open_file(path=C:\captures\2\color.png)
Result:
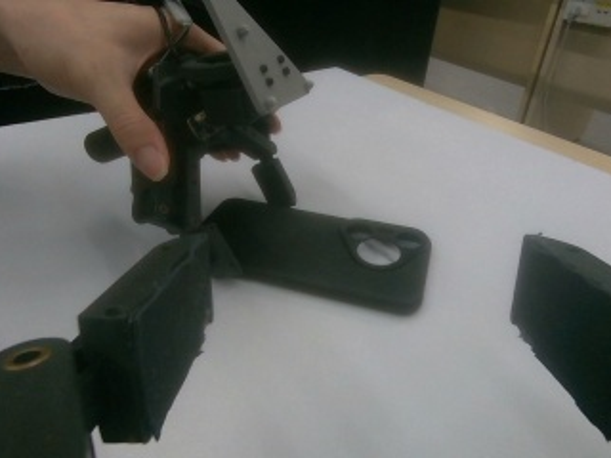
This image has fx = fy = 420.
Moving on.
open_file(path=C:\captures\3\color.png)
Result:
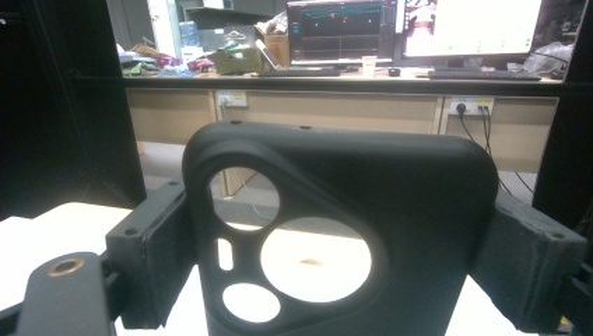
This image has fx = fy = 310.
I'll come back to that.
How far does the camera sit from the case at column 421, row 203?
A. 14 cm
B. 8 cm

B

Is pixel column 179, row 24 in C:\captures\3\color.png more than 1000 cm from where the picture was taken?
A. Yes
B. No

B

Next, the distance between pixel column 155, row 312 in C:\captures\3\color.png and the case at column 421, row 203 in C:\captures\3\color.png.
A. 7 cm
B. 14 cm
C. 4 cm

A

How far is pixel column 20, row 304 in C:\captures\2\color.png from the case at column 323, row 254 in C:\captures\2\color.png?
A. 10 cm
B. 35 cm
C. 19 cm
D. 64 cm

C

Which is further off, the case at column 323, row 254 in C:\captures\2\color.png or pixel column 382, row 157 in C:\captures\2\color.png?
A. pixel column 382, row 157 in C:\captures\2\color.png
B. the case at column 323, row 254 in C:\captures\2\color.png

A

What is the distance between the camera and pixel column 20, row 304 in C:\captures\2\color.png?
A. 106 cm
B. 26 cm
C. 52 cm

B

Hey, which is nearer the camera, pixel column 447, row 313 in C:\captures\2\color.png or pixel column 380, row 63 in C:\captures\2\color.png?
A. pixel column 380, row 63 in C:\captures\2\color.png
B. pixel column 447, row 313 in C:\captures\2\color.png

B

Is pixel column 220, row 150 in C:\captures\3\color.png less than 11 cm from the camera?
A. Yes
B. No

A

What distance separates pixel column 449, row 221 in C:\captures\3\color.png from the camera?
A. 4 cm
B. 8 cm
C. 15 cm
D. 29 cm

B

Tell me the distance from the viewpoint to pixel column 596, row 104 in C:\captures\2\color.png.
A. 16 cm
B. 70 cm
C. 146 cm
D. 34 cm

C

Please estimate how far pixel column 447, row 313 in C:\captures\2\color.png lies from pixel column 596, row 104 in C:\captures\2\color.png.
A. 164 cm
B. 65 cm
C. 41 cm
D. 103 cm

A

